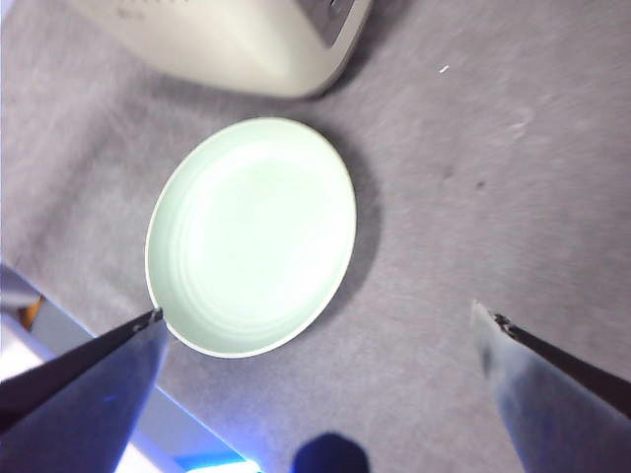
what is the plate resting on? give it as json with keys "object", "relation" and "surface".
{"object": "plate", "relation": "on", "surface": "grey surface"}
Who is nearer to the camera, the spot at pixel (305, 401) or the plate at (251, 237)?
the spot at pixel (305, 401)
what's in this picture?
a pale mint-green plate sits on a grey surface near a cream-coloured object, with the gripper's fingers showing at the bottom corners.
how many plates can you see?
there's one plate.
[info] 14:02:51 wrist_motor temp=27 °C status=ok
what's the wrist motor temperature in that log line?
the wrist motor temperature is 27 °C.
